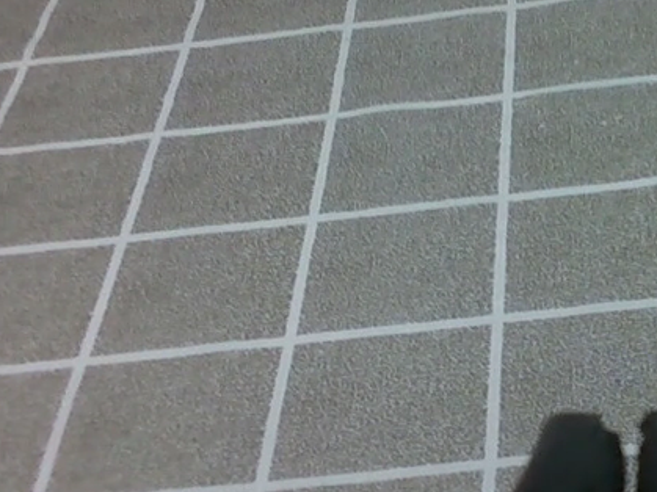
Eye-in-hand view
What is the distance between the camera and the spot at pixel (373, 359)? Answer: 31.4 centimetres
Kindly provide the distance between the spot at pixel (391, 389) and the spot at pixel (36, 124). Answer: 14.7 centimetres
depth from camera for the spot at pixel (127, 384) Answer: 32.7 centimetres
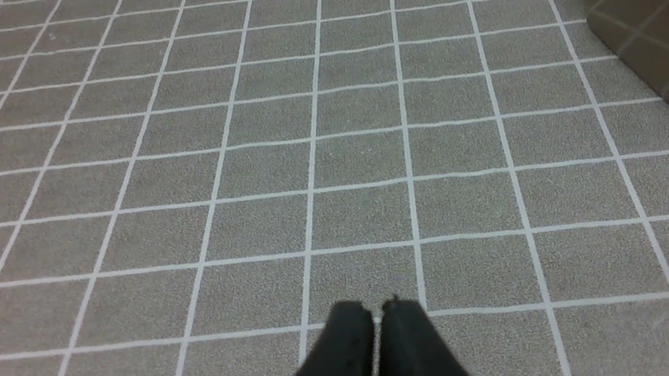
What is the distance between the camera and the spot at pixel (373, 111)? Answer: 38.0 centimetres
Kindly provide the distance between the spot at pixel (100, 255) and the spot at pixel (251, 226). Answer: 6.8 centimetres
depth from camera for the spot at pixel (251, 226) Answer: 33.1 centimetres
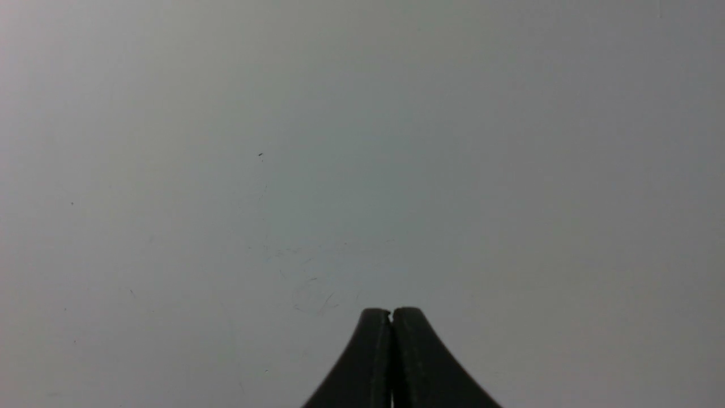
What is the distance between the camera and the spot at pixel (99, 68)? Answer: 28.9 centimetres
Kindly provide the distance between the spot at pixel (3, 110) and the spot at pixel (553, 34). Answer: 31.6 centimetres
depth from camera for the spot at pixel (553, 34) Answer: 28.3 centimetres
